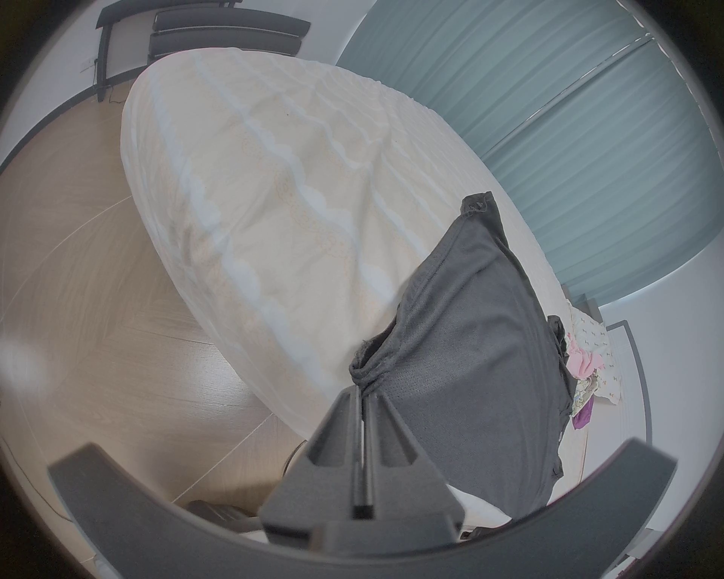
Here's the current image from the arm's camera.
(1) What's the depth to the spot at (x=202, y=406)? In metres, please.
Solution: It's 0.328 metres away.
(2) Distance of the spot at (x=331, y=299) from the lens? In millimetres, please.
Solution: 118 millimetres or so.
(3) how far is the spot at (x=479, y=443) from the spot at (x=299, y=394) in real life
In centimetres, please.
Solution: It comes to 16.8 centimetres.
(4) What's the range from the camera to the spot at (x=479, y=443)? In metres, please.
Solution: Depth: 0.135 metres.
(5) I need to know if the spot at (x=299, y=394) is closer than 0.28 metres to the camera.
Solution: yes
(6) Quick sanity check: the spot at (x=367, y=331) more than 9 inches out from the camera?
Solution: no
